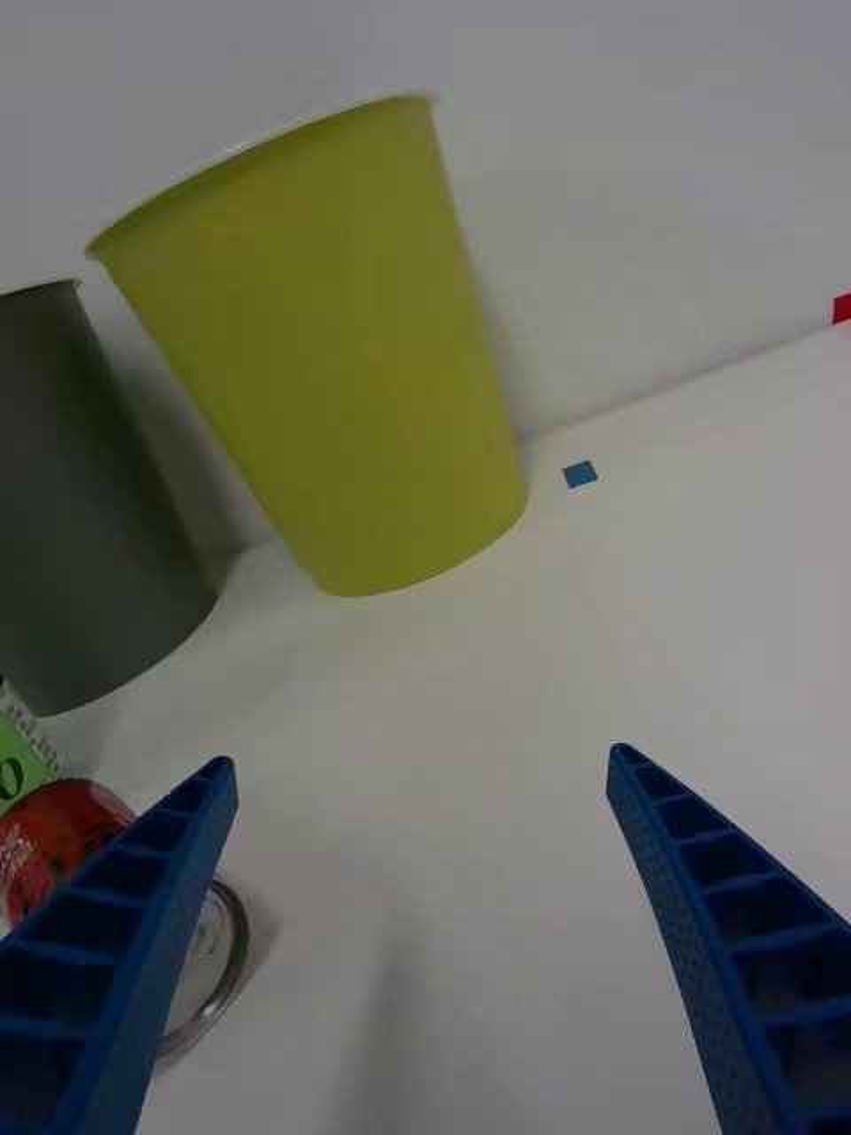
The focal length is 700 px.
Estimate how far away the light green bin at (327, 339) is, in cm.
34.5
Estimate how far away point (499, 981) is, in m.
0.181
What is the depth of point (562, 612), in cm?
32.1
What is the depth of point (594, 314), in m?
0.512
